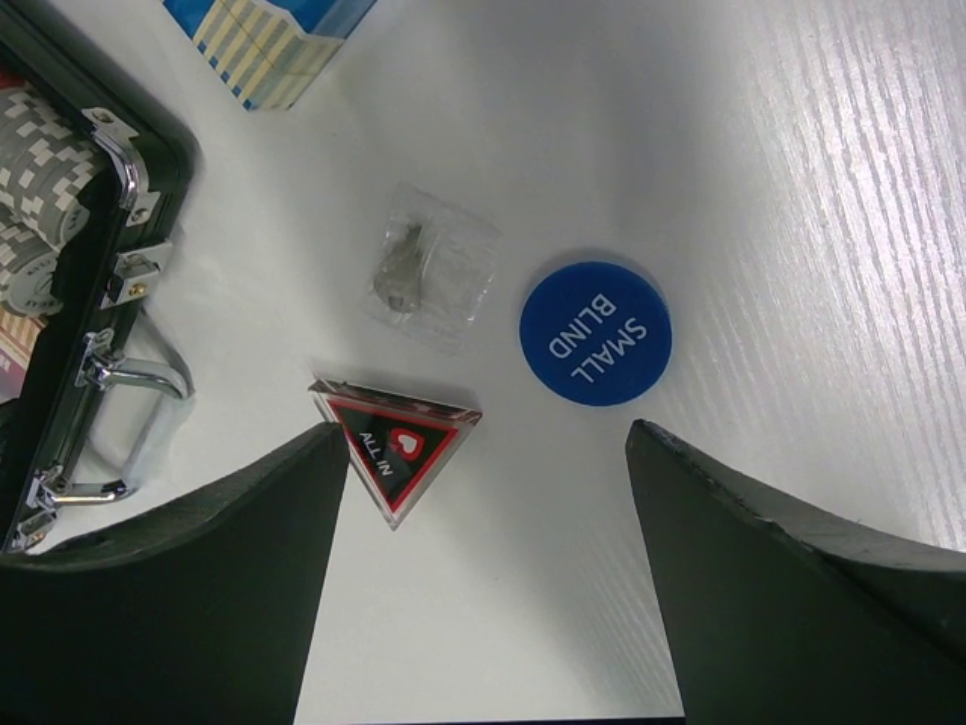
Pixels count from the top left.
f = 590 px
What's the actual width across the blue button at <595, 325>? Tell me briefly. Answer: The width across the blue button at <595, 325> works out to 48 mm.
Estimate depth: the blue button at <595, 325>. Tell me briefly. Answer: The blue button at <595, 325> sits 187 mm from the camera.
